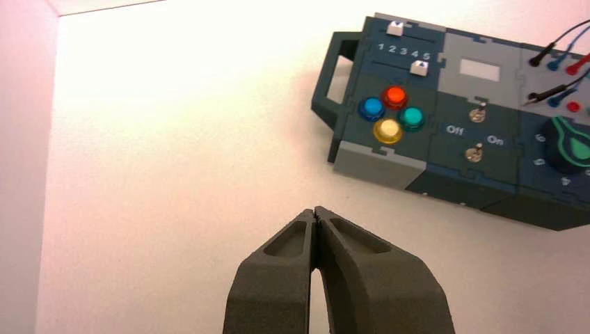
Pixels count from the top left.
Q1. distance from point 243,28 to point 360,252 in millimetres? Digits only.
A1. 519

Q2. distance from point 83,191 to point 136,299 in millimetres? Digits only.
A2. 171

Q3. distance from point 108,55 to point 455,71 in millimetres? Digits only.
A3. 534

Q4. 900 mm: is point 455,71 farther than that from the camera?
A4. no

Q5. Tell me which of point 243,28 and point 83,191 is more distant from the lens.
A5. point 243,28

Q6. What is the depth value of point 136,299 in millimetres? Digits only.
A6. 367

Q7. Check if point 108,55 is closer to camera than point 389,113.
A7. no

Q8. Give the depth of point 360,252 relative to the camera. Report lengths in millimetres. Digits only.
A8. 90

